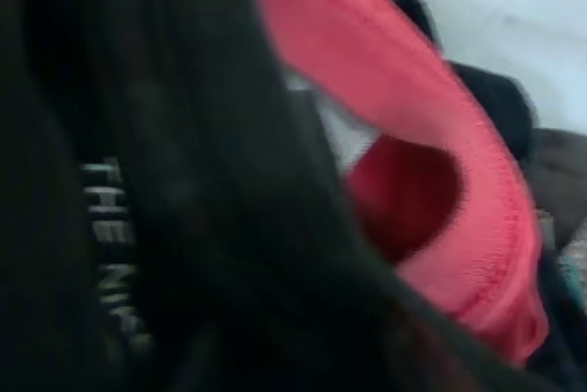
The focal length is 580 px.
The horizontal offset in the image from the tool tip to the grey garment located at column 580, row 166 is 8.6 centimetres to the right.
For the fingertips to be even with the grey garment located at column 580, row 166, the arm must advance 8.2 centimetres.
